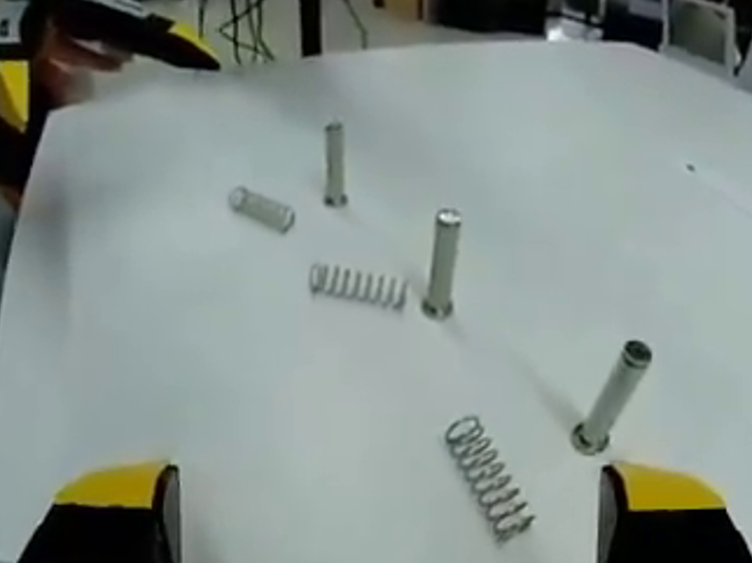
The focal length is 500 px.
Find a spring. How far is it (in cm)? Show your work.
Position in the image: (344, 283)
Opposite edges: (312, 277), (404, 295)
Size in pixels = √((404 - 312)² + (295 - 277)²) = 94 px
Actual size ≈ 5.1 cm
Distance from the camera = focal length · actual size / size in pixels = 500 · 5.1 / 94 = 27.1 cm
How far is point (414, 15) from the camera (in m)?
4.988
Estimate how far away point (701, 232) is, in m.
0.327
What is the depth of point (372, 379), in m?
0.217
